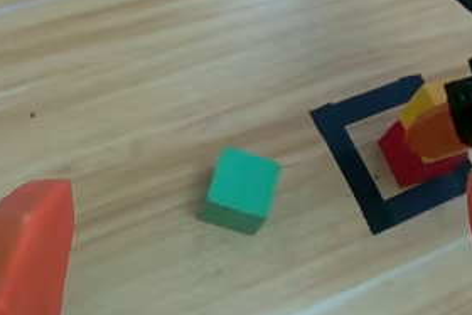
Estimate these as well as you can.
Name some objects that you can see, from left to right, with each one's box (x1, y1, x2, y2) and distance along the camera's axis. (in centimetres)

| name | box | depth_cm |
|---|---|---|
| green cube | [201, 148, 280, 234] | 42.2 |
| black square frame | [310, 76, 472, 234] | 50.0 |
| red cube | [379, 120, 465, 187] | 47.6 |

